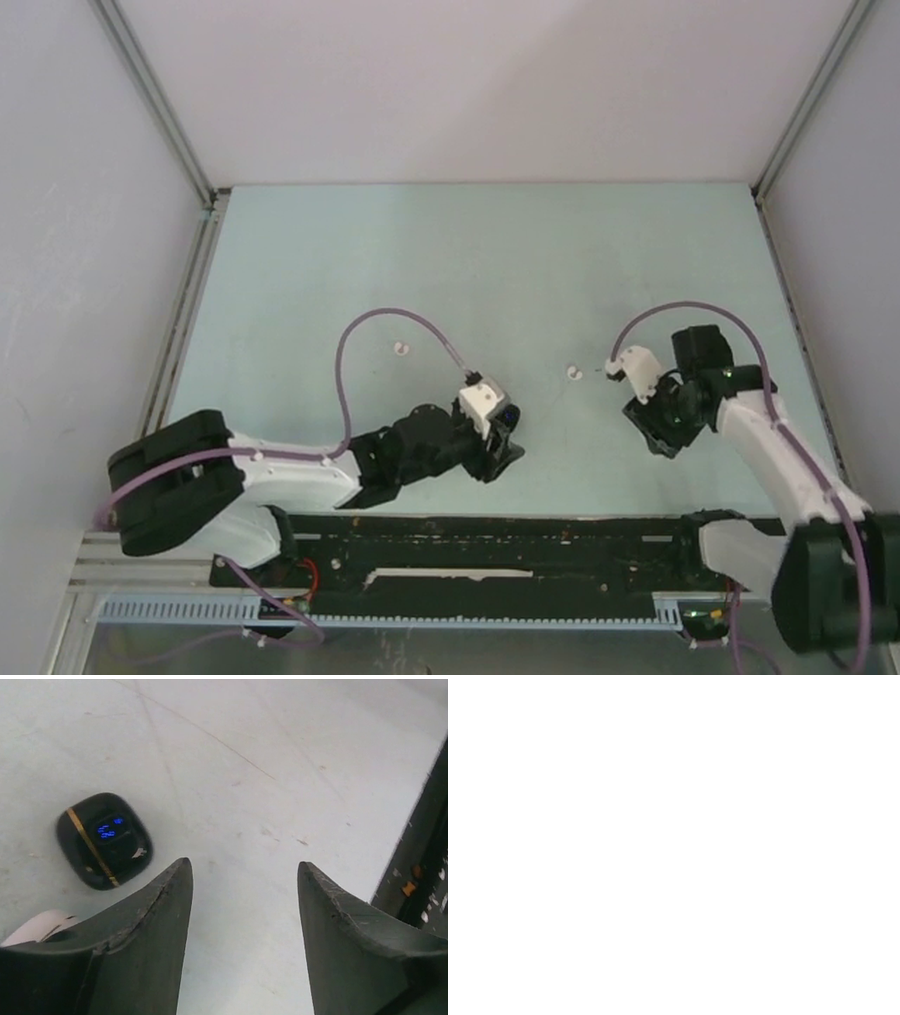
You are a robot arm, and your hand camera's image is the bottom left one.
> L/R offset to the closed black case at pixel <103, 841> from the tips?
2.9 in to the left
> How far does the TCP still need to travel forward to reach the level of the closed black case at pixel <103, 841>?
1.4 in
